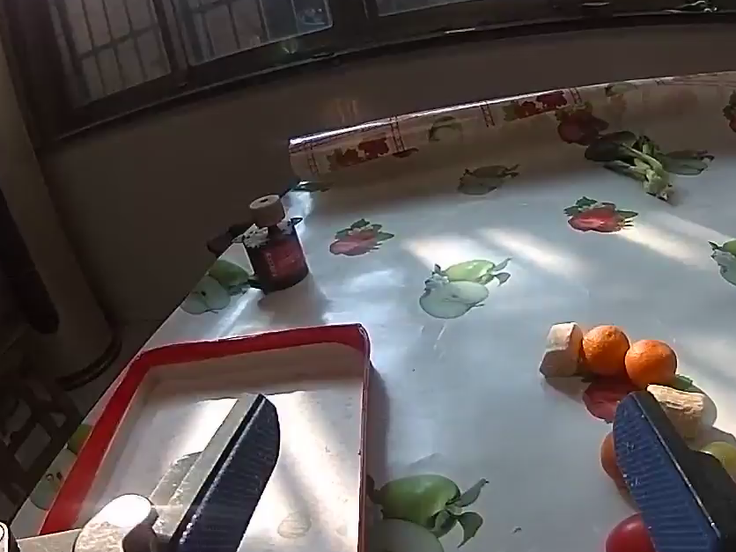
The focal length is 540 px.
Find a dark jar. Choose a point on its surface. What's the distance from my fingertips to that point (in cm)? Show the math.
Where the fingertips would meet: pixel (443, 397), depth ~ 13.1 cm
Dark jar: pixel (274, 247), depth ~ 53.0 cm
Ahead = object depth - fingertip depth = 53.0 - 13.1 = 39.9 cm
Right of the fingertips ~ -17.2 cm
Down from the fingertips ~ -4.3 cm
Total distance = sqrt(ahead**2 + right**2 + down**2) = sqrt(39.9**2 + (-17.2)**2 + (-4.3)**2) = 43.7 cm
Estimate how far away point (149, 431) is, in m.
0.360
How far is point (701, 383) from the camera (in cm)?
32.8
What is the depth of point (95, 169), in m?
1.727
